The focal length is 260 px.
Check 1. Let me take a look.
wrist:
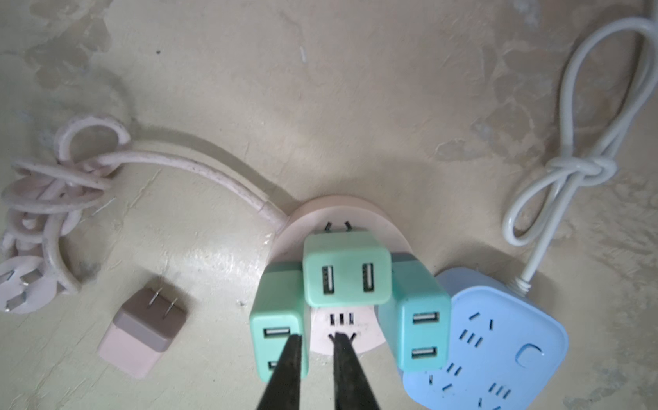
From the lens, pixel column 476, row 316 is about 18cm away.
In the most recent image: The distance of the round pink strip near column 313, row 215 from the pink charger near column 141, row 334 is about 14cm.
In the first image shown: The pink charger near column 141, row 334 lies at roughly 18cm from the camera.
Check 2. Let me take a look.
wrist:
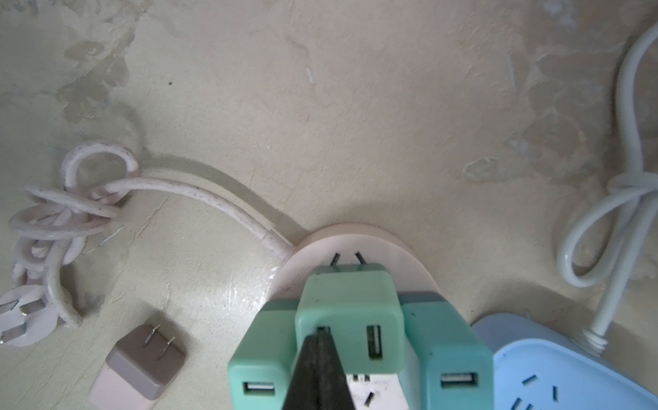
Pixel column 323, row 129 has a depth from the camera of 16cm.
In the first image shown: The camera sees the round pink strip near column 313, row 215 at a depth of 16cm.
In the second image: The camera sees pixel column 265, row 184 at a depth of 17cm.
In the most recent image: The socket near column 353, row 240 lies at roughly 14cm from the camera.
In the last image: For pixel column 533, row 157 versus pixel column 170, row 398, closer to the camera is pixel column 533, row 157.
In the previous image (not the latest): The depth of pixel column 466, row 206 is 19cm.
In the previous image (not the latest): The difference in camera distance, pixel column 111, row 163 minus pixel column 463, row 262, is -4cm.
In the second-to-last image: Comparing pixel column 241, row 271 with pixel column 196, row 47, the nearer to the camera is pixel column 196, row 47.
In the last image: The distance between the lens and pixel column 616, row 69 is 15cm.
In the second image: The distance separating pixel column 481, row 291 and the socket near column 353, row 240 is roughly 9cm.
